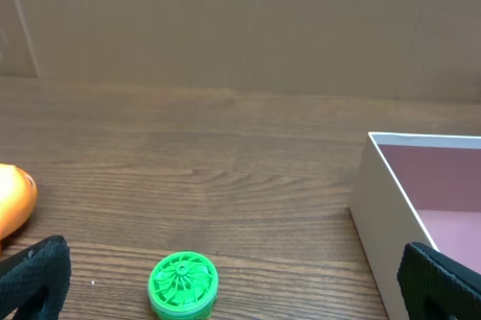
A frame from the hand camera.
(1) The green disc is how far from the camera? (Unit: centimeters)
Solution: 24.2
(2) lateral offset of the green disc from the gripper fingers? (Unit: centimeters) Count left as positive.
Solution: +3.8
(3) Robot, how far up or down in your own frame do you need to shift to line up with the green disc? (Unit: centimeters) Use signs: + is down.
Solution: +13.1
